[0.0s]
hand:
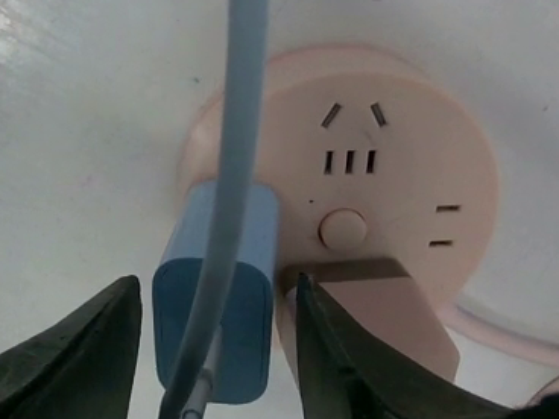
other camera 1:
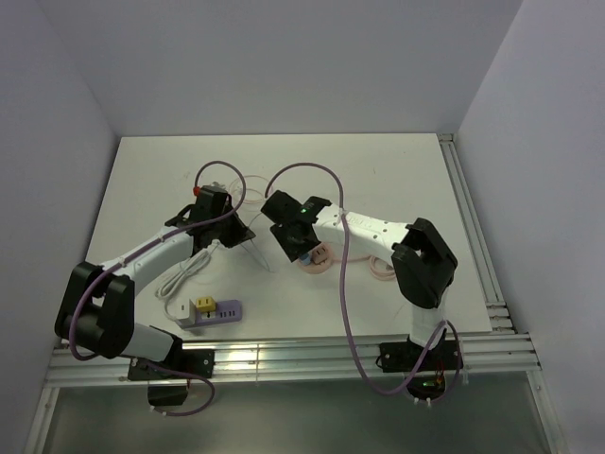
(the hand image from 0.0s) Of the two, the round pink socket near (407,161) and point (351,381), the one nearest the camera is point (351,381).
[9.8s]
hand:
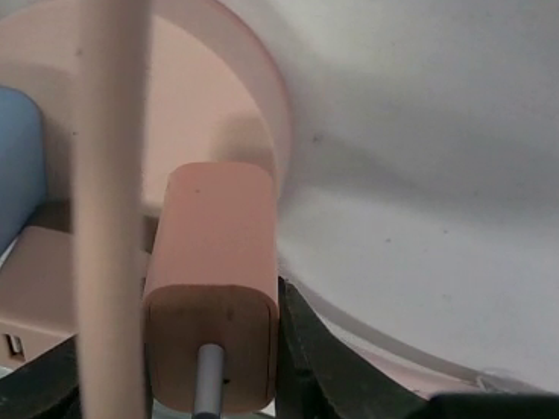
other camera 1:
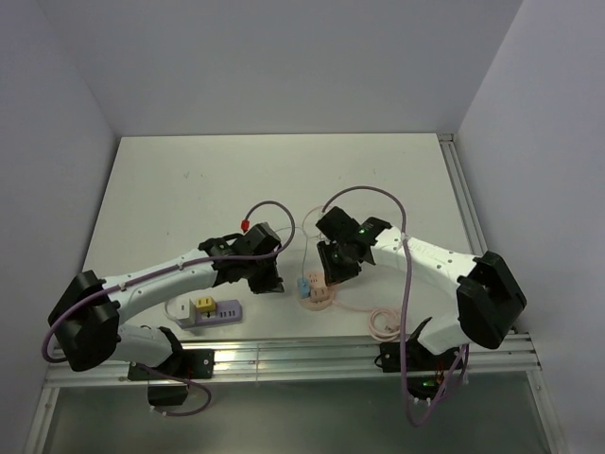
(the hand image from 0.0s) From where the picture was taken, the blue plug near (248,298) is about 0.14 meters away.
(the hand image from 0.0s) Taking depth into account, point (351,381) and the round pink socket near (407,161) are 0.10 meters apart.
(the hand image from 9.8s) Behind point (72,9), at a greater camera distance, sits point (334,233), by 0.06 meters.
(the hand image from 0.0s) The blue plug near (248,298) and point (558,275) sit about 0.16 meters from each other.
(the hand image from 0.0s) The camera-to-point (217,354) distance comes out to 0.14 meters.
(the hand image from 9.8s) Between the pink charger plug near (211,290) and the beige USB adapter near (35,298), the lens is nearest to the pink charger plug.
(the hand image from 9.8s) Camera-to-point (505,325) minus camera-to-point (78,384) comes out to 0.14 meters.
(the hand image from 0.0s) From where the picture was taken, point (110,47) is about 0.17 meters away.
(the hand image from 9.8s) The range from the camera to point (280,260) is 0.22 meters.
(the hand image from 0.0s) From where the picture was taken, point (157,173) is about 0.20 meters away.
